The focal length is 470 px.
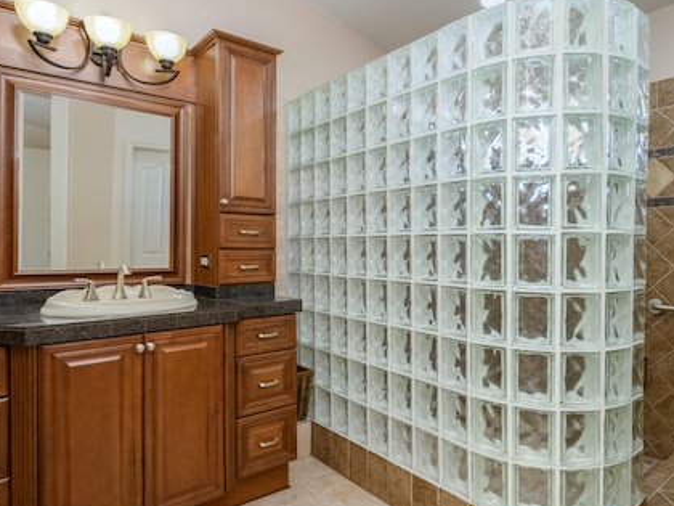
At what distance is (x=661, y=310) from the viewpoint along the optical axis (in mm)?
2383

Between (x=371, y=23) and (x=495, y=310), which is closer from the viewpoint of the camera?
(x=495, y=310)

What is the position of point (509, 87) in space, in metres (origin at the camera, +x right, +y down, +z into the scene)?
(0.59, -0.56, 1.54)

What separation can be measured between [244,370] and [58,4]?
5.87 ft

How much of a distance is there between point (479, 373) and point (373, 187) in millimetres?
919

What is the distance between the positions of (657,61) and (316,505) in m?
2.77

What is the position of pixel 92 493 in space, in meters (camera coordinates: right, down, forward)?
(-0.83, 0.82, 1.75)

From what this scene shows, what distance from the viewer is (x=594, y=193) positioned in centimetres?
147

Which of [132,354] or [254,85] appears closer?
[132,354]

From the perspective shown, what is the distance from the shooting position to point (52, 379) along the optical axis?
1.65 m

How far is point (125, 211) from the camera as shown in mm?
2304

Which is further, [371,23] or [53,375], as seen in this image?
[371,23]

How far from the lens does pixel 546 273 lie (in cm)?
150

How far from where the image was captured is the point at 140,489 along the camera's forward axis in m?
1.84

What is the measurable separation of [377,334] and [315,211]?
751 millimetres

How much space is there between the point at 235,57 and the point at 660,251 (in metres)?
2.40

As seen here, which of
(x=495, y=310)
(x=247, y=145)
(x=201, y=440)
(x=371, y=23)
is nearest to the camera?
(x=495, y=310)

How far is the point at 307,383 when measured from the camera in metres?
2.59

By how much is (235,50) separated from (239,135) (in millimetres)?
407

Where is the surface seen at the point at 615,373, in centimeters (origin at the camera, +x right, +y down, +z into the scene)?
(94, 40, 154)

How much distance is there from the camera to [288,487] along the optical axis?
2.33 meters

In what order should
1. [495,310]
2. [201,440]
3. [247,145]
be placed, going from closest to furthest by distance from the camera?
[495,310]
[201,440]
[247,145]

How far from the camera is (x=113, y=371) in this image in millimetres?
1764
